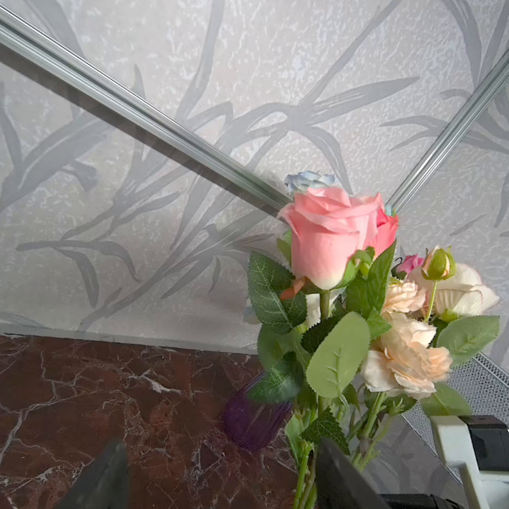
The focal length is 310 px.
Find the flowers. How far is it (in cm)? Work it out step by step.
Pixel: (332, 235)
Edge pixels: (306, 192), (352, 255)
Apparent size = sqrt((352 - 306)**2 + (255 - 192)**2) = 78 px
Real size ~ 4.8 cm
Distance from the camera = focal length * real size / apparent size = 310 * 4.8 / 78 = 19.1 cm
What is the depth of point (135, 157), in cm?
48.3
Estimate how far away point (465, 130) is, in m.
0.75
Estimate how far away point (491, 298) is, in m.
0.28
